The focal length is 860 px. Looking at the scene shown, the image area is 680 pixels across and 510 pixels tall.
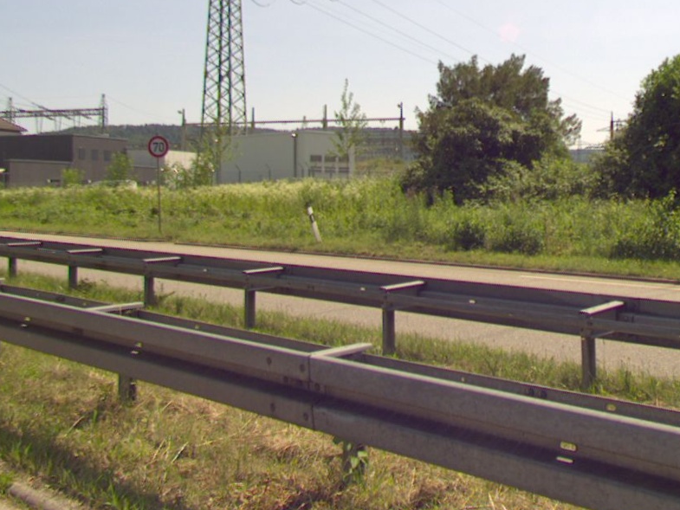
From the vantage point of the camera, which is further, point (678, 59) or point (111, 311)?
point (678, 59)

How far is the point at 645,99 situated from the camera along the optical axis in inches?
1041

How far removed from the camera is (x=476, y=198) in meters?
29.1

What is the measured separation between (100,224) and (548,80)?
1905cm

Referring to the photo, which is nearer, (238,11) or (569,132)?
(569,132)

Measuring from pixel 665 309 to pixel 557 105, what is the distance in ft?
80.7

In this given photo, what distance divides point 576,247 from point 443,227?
445 centimetres

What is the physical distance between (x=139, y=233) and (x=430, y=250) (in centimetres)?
1320

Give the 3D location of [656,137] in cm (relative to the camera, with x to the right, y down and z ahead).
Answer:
(987, -353, 2580)

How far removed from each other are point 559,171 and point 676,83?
524cm

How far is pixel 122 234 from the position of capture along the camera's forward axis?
32.2 meters

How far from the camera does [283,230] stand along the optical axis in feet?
86.2

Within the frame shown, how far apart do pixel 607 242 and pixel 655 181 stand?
7.71 m

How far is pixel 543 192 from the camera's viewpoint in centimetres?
2781

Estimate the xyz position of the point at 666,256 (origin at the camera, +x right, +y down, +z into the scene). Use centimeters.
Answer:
(660, 6, 1688)

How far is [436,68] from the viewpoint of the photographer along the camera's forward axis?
35914 mm

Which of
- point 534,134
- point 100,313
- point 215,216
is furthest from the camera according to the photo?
point 215,216

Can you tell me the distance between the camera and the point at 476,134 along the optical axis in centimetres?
2973

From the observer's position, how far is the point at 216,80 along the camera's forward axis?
67.9 meters

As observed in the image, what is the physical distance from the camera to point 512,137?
99.8 ft

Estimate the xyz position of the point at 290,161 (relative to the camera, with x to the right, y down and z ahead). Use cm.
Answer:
(-244, -467, 4452)

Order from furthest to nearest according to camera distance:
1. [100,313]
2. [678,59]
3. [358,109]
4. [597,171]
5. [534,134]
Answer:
[358,109] → [534,134] → [597,171] → [678,59] → [100,313]

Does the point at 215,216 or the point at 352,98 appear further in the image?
the point at 352,98
